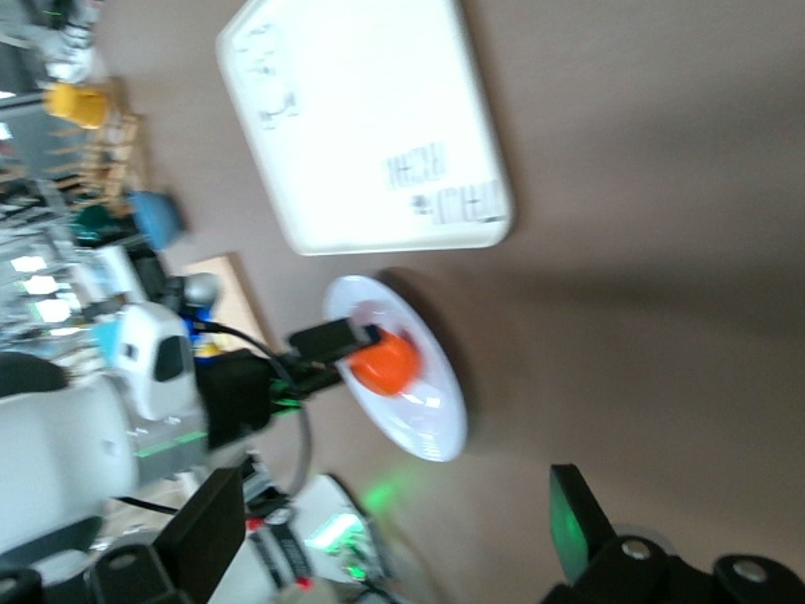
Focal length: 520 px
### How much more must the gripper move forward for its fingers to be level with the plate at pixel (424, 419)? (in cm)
39 cm in the pointing direction.

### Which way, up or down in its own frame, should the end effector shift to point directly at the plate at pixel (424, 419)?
Go down.

